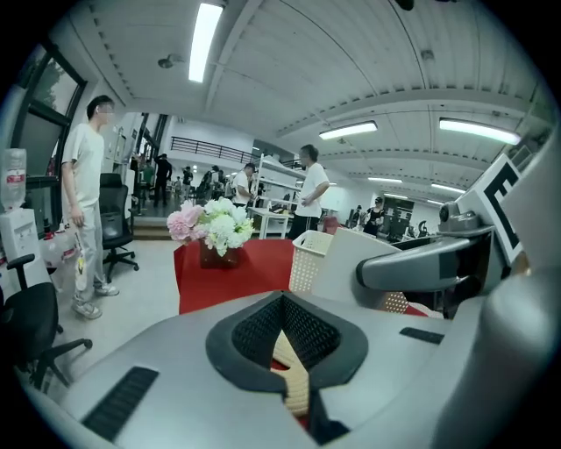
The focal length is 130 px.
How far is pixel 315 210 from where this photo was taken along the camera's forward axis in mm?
1572

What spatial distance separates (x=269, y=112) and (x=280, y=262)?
3178 millimetres

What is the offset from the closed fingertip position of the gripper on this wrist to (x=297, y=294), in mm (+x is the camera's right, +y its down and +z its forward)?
(7, 2, -8)

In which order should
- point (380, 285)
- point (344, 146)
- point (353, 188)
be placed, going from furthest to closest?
point (353, 188) > point (344, 146) > point (380, 285)

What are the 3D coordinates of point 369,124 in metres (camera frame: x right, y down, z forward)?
(1.389, -1.598, 1.518)

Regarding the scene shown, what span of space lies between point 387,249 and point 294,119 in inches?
133.87

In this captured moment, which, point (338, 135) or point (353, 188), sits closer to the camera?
point (338, 135)

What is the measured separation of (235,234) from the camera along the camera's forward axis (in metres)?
0.341

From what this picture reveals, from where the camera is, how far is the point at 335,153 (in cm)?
367.1

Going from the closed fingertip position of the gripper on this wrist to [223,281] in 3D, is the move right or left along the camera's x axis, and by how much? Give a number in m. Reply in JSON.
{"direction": "left", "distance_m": 0.163}

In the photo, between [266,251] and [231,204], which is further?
[266,251]

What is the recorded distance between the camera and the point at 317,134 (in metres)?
2.820

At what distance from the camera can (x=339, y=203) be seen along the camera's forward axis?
506.8 cm

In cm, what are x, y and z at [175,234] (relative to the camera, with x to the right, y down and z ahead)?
(-28.5, 2.1, 30.9)

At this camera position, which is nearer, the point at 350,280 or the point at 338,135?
the point at 350,280

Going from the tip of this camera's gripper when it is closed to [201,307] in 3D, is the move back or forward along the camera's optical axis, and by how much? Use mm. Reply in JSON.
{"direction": "forward", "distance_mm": 122}

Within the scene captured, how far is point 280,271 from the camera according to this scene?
1.476 ft

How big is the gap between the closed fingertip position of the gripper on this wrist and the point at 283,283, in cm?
29.9

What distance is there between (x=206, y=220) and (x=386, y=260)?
0.368 metres

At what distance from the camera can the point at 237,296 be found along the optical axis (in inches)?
11.57

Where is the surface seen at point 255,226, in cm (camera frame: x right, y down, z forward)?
(-56.6, -0.2, 303.4)

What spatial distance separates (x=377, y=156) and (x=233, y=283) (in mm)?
4154

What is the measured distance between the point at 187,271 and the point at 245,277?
0.178m

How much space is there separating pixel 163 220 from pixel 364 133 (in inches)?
185.26

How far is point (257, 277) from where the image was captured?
390 mm

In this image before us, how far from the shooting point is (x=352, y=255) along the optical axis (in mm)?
110

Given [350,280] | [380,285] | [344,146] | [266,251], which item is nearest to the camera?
[380,285]
